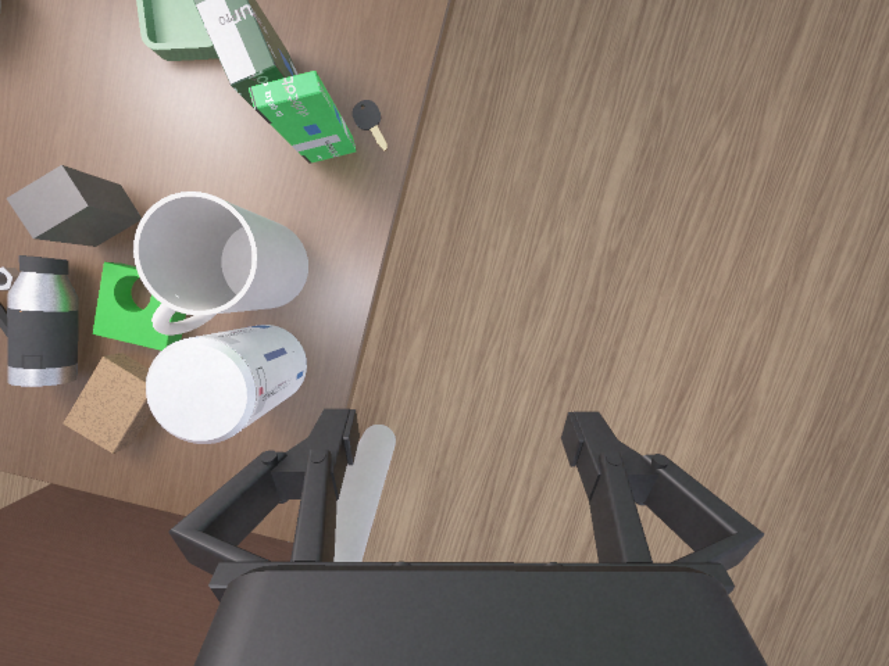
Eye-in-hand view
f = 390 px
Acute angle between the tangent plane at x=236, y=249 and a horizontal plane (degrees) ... 0
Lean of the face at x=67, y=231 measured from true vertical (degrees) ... 0
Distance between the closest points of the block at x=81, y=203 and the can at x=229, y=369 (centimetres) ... 13
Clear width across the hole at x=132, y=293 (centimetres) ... 3
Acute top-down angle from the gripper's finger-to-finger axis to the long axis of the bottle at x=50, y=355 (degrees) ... 84
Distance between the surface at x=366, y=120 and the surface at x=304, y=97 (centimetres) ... 11
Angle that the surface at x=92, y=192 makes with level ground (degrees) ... 90
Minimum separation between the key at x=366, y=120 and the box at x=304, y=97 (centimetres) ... 1
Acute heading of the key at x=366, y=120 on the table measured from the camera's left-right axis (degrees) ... 62
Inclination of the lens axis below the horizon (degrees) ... 84
